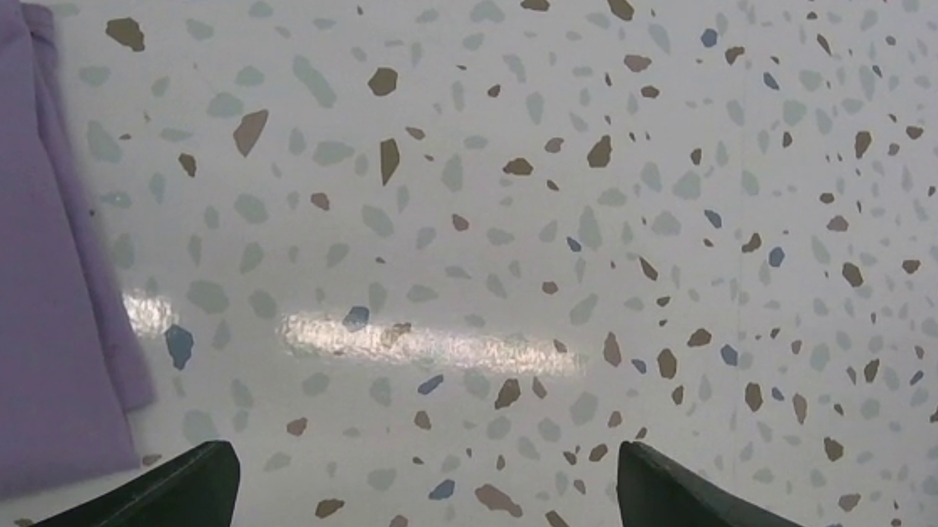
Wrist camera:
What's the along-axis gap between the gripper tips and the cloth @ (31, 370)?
For the fingertips to be even with the cloth, the arm must advance 9.7 cm.
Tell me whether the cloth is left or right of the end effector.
With the gripper as reference, the cloth sits to the left.
